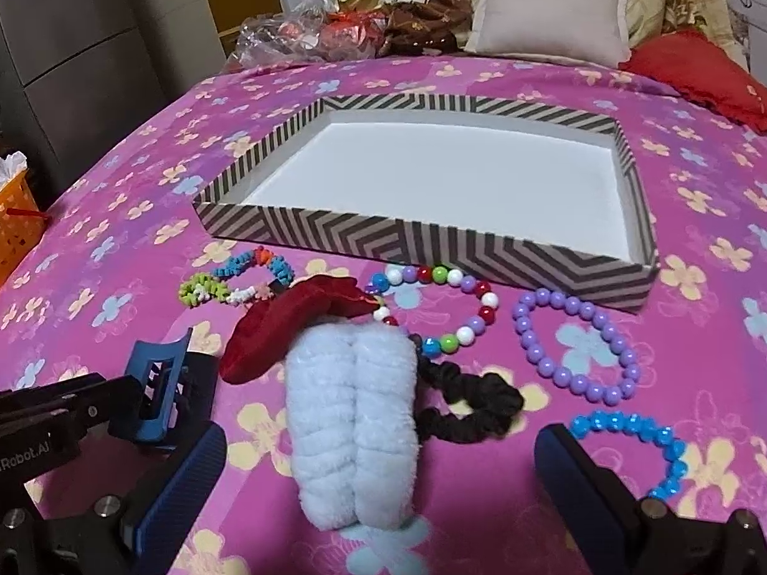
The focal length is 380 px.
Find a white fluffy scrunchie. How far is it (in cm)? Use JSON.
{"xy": [347, 375], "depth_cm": 13.0}
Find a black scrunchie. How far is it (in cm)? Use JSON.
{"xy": [496, 403], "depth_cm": 14.7}
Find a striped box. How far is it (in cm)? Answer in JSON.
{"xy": [520, 263], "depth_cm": 19.5}
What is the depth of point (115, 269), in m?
0.311
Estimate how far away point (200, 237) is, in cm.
31.0
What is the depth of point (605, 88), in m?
0.423
